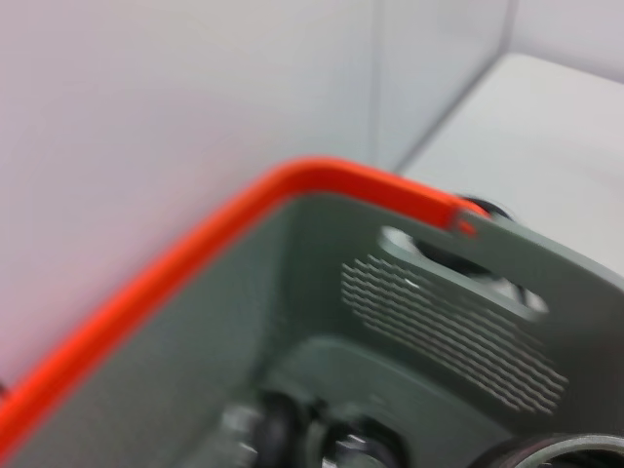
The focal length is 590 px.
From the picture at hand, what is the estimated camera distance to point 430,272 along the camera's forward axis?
41.7 centimetres

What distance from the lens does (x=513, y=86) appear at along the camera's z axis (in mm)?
768

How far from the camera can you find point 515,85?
76.8 centimetres

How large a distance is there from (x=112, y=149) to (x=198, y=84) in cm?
6.7

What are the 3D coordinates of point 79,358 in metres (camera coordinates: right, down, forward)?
(-0.118, 0.063, 0.312)

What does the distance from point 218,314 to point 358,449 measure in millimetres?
146

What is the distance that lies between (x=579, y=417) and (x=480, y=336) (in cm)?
7.9

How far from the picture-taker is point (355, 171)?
0.40 metres

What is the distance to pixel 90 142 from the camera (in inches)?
11.72

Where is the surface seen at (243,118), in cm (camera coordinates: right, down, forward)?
(-4.1, -7.9, 39.3)

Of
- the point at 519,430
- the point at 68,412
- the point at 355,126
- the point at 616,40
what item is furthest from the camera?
the point at 616,40

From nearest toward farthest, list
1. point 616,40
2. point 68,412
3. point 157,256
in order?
point 68,412, point 157,256, point 616,40

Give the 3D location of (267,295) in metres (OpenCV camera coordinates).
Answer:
(-0.029, 0.044, 0.452)

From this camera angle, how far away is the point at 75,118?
0.28m

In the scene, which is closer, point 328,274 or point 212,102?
point 212,102

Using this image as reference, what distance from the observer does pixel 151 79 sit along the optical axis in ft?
1.03

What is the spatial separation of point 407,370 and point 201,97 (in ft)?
0.92

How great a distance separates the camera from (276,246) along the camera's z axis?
431 millimetres

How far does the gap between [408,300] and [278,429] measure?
0.13 metres

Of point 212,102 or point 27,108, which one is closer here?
point 27,108

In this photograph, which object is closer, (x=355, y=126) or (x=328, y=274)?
(x=328, y=274)

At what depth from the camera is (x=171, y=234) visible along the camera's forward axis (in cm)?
37.6

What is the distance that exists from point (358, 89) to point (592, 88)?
405 mm
